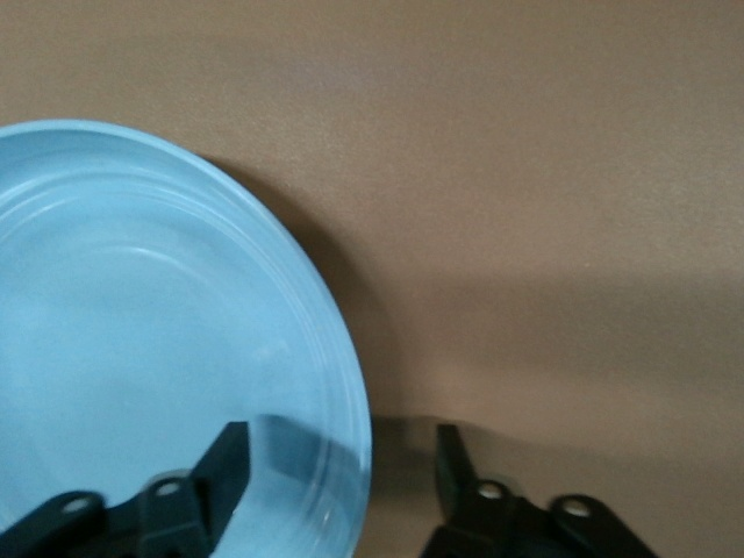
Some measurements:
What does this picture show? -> A light blue plate sits on a plain brown surface, with the two black fingers of a gripper reaching in from the bottom edge.
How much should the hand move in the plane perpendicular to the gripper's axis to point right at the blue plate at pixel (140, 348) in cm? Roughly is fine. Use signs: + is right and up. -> (-7, 4)
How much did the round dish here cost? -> The photo can't tell me that.
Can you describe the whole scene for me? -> A round, light blue plate, cut off by the left edge of the view, rests on a plain tan-brown surface. Two black gripper fingers with visible metal fasteners come in from the bottom, one of them in front of the plate. Soft shadows fall across the surface to the right of the plate, and the rest of the surface is empty.
